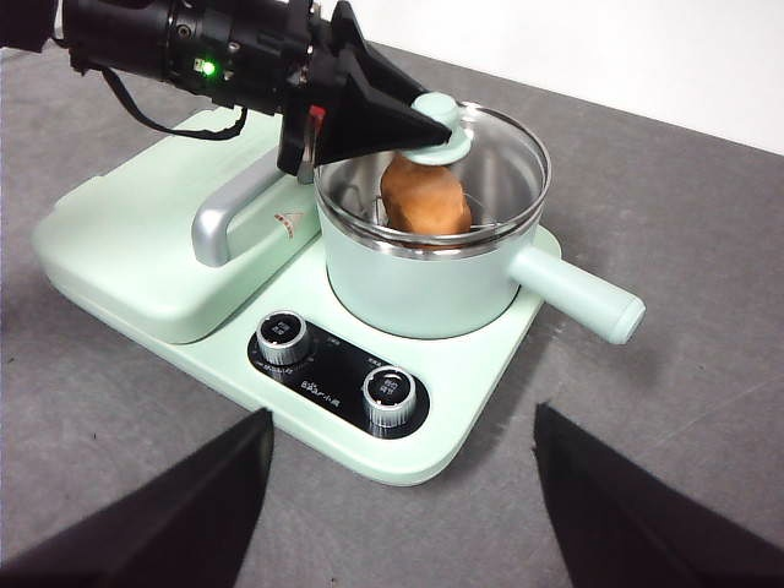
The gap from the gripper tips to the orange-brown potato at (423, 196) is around 0.25 meters.
